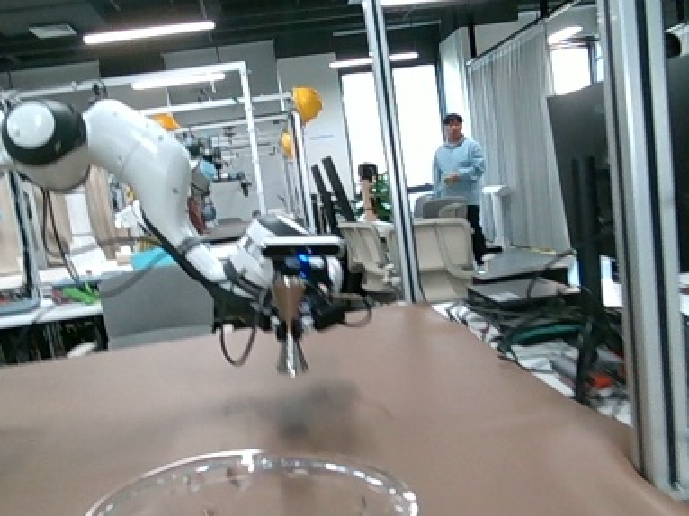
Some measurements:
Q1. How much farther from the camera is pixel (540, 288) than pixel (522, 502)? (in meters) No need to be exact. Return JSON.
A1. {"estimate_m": 0.9}

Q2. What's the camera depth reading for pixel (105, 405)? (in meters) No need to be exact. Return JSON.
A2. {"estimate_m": 1.2}

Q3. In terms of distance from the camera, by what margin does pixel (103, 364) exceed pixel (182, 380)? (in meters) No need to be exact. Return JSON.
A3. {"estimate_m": 0.3}

